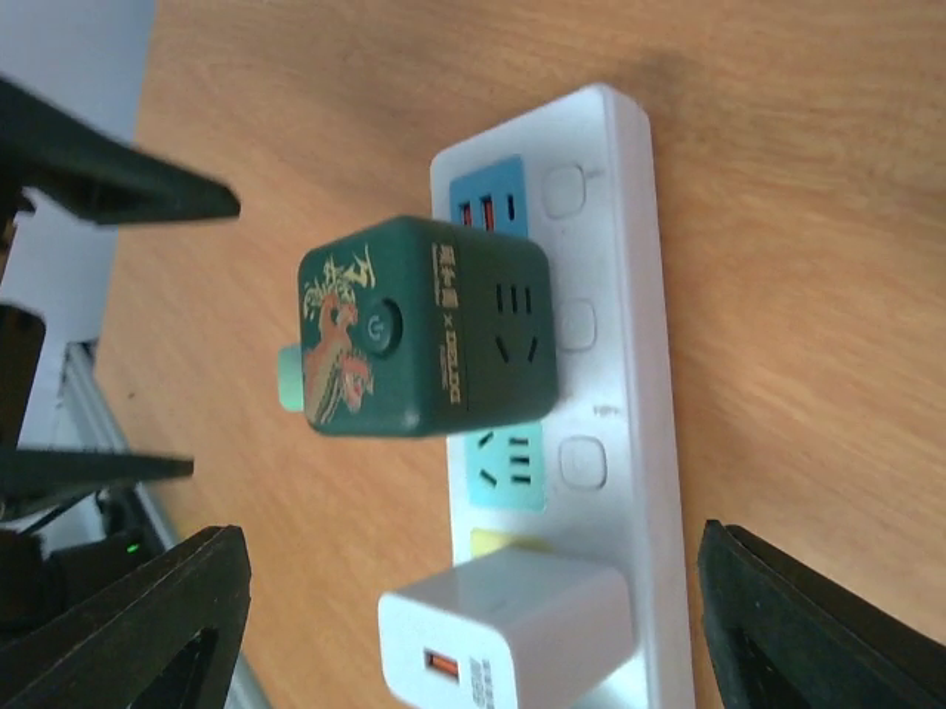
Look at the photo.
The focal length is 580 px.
> To switch this shot from landscape to portrait, suppose you rotate it a quarter turn to the right, clockwise. Would the button located at (583, 461) then sit above or below the dark green plug?
Below.
> If the image were displayed upside down on a monitor, which of the dark green plug or the white adapter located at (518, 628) would a viewer see further down the screen?
The dark green plug.
> For a person standing opposite the camera and facing it, which side of the dark green plug is the button located at (583, 461) on from their point of view, left or right?
Left.
